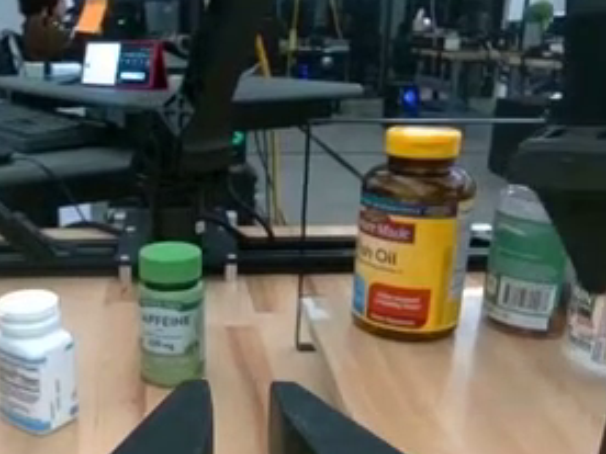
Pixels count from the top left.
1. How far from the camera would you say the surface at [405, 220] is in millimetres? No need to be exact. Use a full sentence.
From the look of it, the surface at [405, 220] is 467 millimetres from the camera.
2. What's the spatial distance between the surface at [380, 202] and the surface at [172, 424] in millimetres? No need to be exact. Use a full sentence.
The Euclidean distance from the surface at [380, 202] to the surface at [172, 424] measures 399 millimetres.
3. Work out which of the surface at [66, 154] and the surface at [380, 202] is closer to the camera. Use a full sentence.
Of the surface at [66, 154] and the surface at [380, 202], the one in front from the camera's view is the surface at [380, 202].
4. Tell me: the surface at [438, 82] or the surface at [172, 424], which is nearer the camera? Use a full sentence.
Weighing the surface at [438, 82] against the surface at [172, 424] for camera distance, the nearer is the surface at [172, 424].
